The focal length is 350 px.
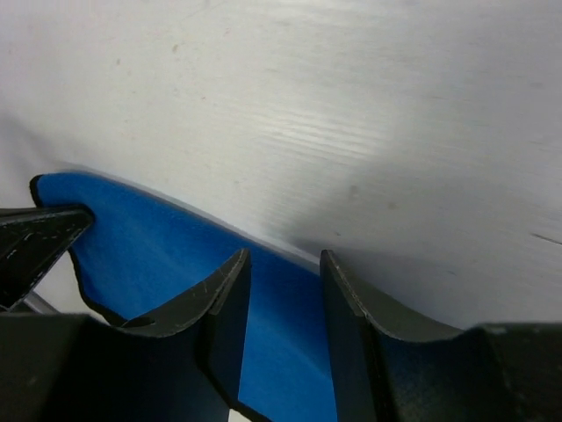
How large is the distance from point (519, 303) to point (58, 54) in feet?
0.866

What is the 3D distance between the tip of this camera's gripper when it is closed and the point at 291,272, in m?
0.013

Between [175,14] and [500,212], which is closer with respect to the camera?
[500,212]

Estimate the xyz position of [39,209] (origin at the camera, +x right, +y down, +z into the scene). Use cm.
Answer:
(-17.1, -0.5, 23.6)

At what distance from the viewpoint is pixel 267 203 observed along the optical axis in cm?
16.0

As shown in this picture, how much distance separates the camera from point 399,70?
107 mm

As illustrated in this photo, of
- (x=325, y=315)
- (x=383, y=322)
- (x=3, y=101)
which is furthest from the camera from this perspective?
(x=3, y=101)

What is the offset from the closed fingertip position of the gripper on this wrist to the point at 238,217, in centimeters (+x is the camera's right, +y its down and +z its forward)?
(-2.4, -1.7, 2.5)

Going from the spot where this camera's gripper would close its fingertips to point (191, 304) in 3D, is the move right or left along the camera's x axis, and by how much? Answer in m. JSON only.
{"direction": "left", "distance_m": 0.023}

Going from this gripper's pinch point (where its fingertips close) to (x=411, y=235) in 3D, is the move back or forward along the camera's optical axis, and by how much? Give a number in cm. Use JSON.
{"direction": "back", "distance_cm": 2.2}

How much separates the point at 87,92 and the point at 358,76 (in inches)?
6.67

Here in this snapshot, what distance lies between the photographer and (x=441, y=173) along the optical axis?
0.371 ft

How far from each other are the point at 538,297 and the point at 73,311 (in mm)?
430

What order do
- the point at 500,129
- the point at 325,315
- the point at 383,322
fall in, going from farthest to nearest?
the point at 325,315 → the point at 500,129 → the point at 383,322

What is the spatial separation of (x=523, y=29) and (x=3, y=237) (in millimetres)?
285

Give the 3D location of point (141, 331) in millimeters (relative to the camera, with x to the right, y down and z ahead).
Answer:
(-28, 22, 65)

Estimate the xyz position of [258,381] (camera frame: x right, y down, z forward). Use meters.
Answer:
(-0.017, 0.097, 0.202)

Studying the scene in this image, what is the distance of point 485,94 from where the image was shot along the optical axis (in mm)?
98

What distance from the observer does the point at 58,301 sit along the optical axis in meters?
0.400

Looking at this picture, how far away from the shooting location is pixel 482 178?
10.7 cm

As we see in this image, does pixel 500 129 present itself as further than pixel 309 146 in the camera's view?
No

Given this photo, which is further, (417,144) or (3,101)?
(3,101)

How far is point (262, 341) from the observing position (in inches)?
7.16

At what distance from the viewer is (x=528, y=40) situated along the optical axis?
0.290 ft

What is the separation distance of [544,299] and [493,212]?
0.034 meters

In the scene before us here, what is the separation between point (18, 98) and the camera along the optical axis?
0.827 ft

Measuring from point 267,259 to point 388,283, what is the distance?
5.7 cm
